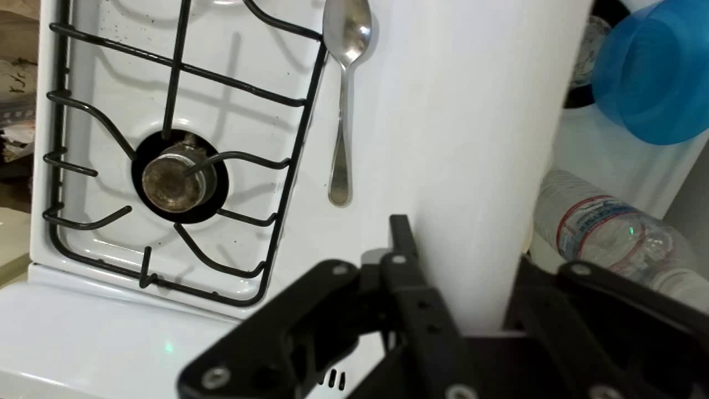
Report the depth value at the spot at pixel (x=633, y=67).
0.368 m
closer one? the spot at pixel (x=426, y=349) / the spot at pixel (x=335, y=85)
The spot at pixel (x=426, y=349)
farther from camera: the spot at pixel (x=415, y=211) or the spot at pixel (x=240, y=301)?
The spot at pixel (x=240, y=301)
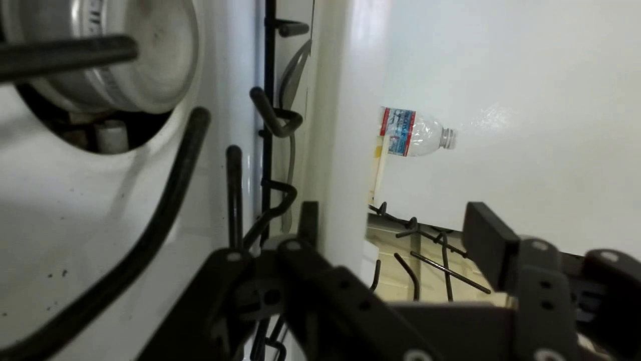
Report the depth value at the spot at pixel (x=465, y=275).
0.595 m
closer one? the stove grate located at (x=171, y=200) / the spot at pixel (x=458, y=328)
The spot at pixel (x=458, y=328)
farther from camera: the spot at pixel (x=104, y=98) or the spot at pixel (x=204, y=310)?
The spot at pixel (x=104, y=98)
